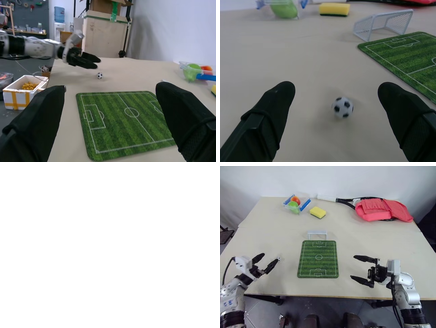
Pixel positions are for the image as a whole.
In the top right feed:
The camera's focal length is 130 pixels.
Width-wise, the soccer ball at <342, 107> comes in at 2.3 cm.
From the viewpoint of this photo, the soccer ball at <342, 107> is 13.7 cm away.
